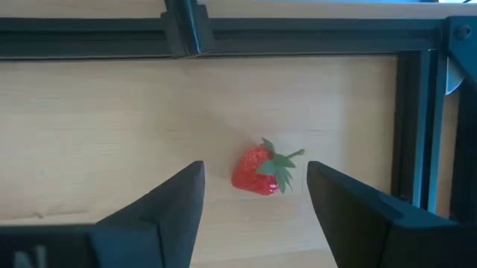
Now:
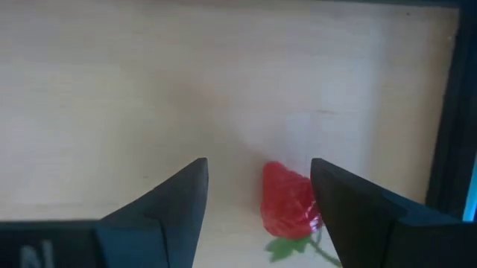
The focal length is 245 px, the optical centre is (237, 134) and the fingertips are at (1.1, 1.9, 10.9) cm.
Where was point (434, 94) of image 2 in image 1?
[386, 115]
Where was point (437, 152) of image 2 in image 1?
[394, 155]
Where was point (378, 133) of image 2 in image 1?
[350, 143]
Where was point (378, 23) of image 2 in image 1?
[341, 69]
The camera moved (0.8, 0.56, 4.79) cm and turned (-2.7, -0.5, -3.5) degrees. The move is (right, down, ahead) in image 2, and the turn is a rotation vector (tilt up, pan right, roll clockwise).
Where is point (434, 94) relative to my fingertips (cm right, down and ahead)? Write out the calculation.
In image 1: (386, 115)
Lens distortion: small
Without the rotation = (386, 115) rotated by (2.7, 0.5, 3.5) degrees = (391, 113)
Shift in x = 391 - 434 = -43 px
Pixels from centre = 391 - 237 = 154 px
Depth = (focal length * move right - pixels from centre * move ahead) / shift = (245 * 0.8 - 154 * 4.79) / (-43) = (196 - 737.66) / (-43) = -541.66 / (-43) = 12.6 cm
Right of the camera ≈ 10.3 cm
Down from the camera ≈ -2.1 cm
From the fingertips = (right, down, depth) - fingertips = (10.3, -2.1, 12.6) - (1.1, 1.9, 10.9) = (9.2, -4.0, 1.7) cm
Between the fingers? no
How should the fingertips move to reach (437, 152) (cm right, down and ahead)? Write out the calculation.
In image 1: (394, 155)
Lens distortion: small
Without the rotation = (394, 155) rotated by (2.7, 0.5, 3.5) degrees = (395, 153)
Shift in x = 395 - 437 = -42 px
Pixels from centre = 395 - 237 = 158 px
Depth = (focal length * move right - pixels from centre * move ahead) / shift = (245 * 0.8 - 158 * 4.79) / (-42) = (196 - 756.82) / (-42) = -560.82 / (-42) = 13.4 cm
Right of the camera ≈ 11.1 cm
Down from the camera ≈ 1.0 cm
From the fingertips = (right, down, depth) - fingertips = (11.1, 1.0, 13.4) - (1.1, 1.9, 10.9) = (10.0, -0.9, 2.5) cm
Between the fingers? no
